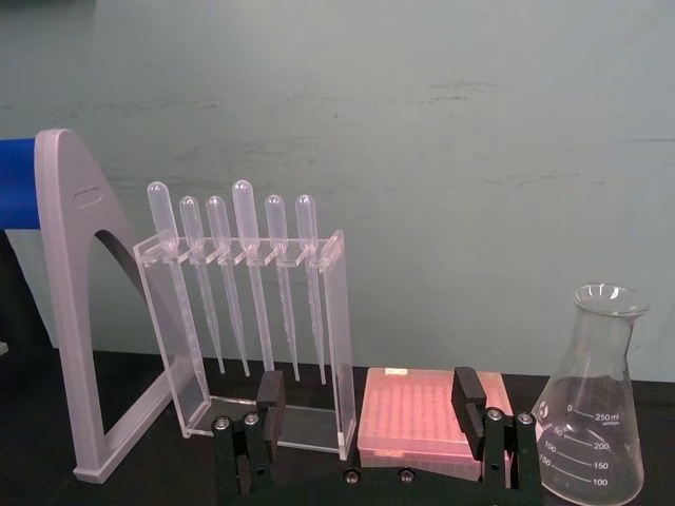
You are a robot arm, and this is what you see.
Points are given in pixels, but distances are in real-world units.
Operator: Distance between the spot at pixel [29, 116] and the spot at pixel [331, 416] please
Robot: 76.0 cm
Operator: i need the depth for the spot at pixel [554, 422]
Robot: 29.5 cm
Operator: How much farther away does the spot at pixel [29, 116] sit than the spot at pixel [179, 272]?
Robot: 39.9 cm
Operator: Tell me the distance from the camera to the spot at pixel [613, 335].
Robot: 26.2 cm
Operator: Which is closer to the camera if you compare the spot at pixel [327, 455] and the spot at pixel [36, 42]?
Robot: The spot at pixel [327, 455]
Operator: Estimate the distance that separates the spot at pixel [36, 42] and the spot at pixel [327, 455].
Robot: 79.0 cm
Operator: From this vantage point, how far off is the spot at pixel [331, 416]?
Robot: 38.8 cm
